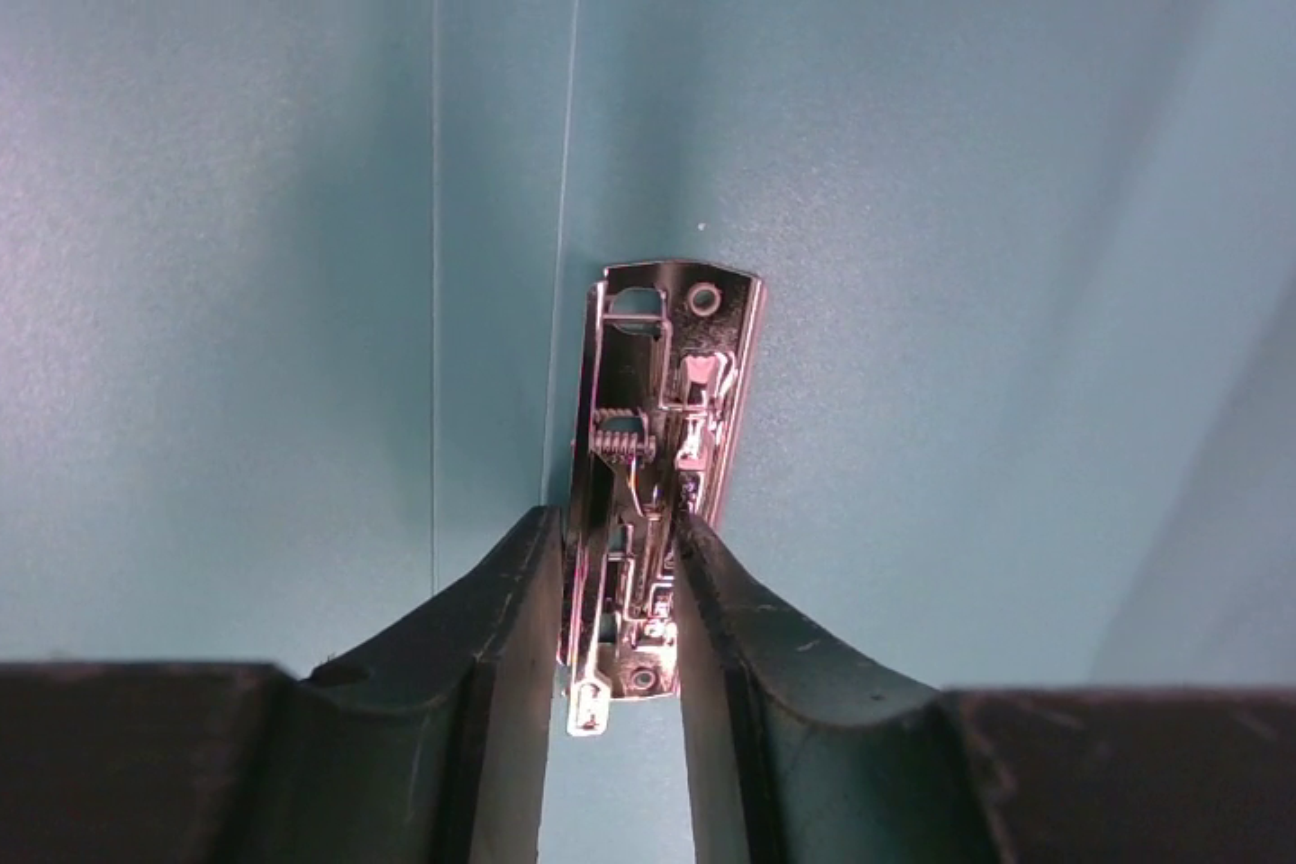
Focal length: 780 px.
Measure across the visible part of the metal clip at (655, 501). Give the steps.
Actual span ≈ 3.0 cm
Endpoints: (571, 486), (718, 513)
Span in pixels = √((718 - 571)² + (513 - 486)²) = 149 px
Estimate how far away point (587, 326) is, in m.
0.137
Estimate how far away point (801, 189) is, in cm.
13.3
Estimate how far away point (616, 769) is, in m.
0.188
